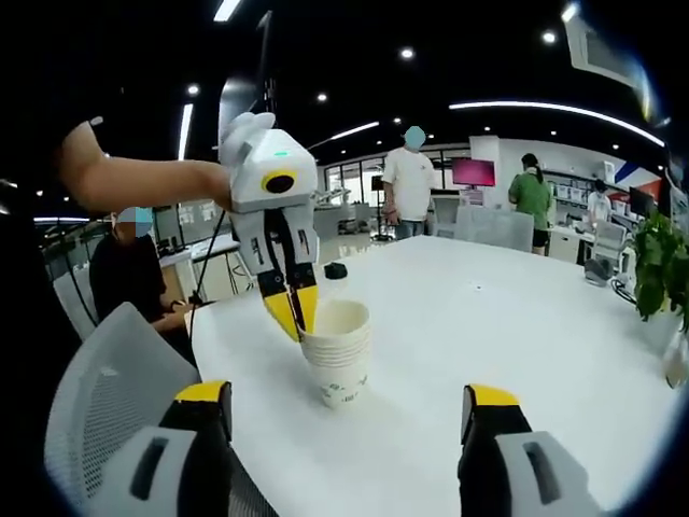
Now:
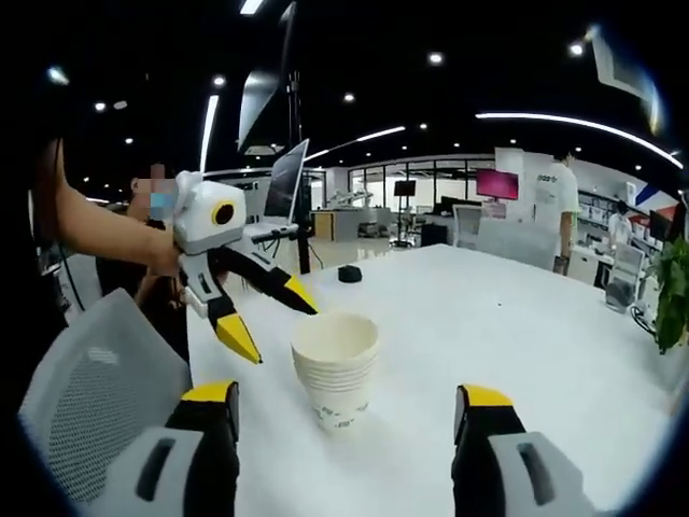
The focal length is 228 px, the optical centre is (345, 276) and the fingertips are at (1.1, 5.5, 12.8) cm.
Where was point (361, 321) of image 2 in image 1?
[354, 307]
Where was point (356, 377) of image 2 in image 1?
[355, 352]
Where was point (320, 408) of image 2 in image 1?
[327, 386]
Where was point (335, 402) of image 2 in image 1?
[339, 377]
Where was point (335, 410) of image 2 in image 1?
[341, 385]
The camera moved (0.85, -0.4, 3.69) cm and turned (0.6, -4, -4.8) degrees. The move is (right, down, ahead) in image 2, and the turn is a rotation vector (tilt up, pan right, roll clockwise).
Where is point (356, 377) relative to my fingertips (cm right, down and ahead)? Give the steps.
In image 1: (355, 352)
Lens distortion: too large to triangulate
Estimated depth ≈ 15.6 cm
Right of the camera ≈ 0.8 cm
Down from the camera ≈ 7.5 cm
From the fingertips = (right, down, depth) − fingertips = (0.8, 7.5, 15.6) − (1.1, 5.5, 12.8) = (-0.3, 2.0, 2.8) cm
If I closed now, would that point be between the fingertips? no
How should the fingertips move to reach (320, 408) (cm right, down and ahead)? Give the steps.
In image 1: (327, 386)
Lens distortion: too large to triangulate
Estimated depth ≈ 17.5 cm
Right of the camera ≈ -2.2 cm
Down from the camera ≈ 11.7 cm
From the fingertips = (right, down, depth) − fingertips = (-2.2, 11.7, 17.5) − (1.1, 5.5, 12.8) = (-3.3, 6.2, 4.7) cm
If I closed now, would that point be between the fingertips? no
